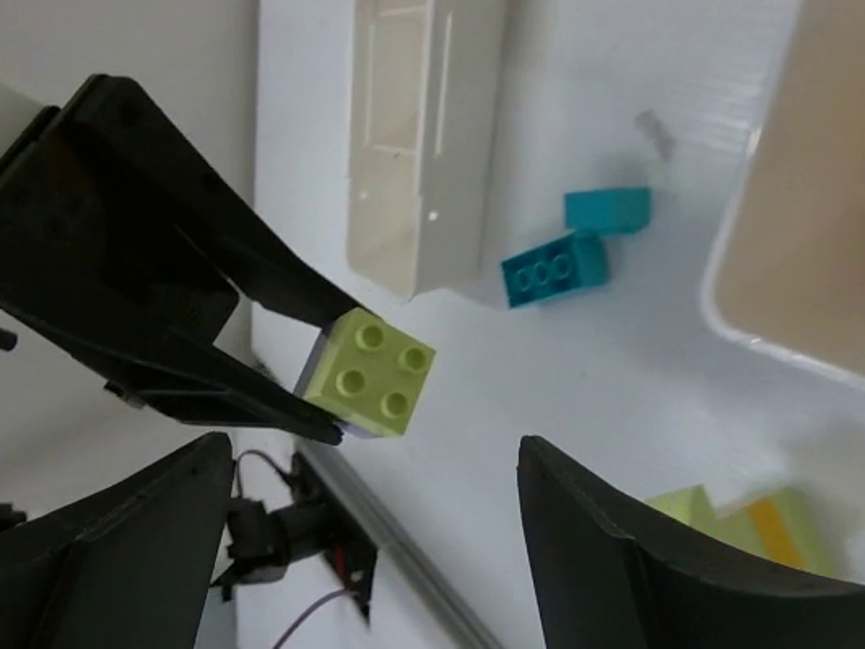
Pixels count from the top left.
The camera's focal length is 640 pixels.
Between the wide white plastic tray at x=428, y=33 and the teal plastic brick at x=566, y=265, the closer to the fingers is the teal plastic brick.
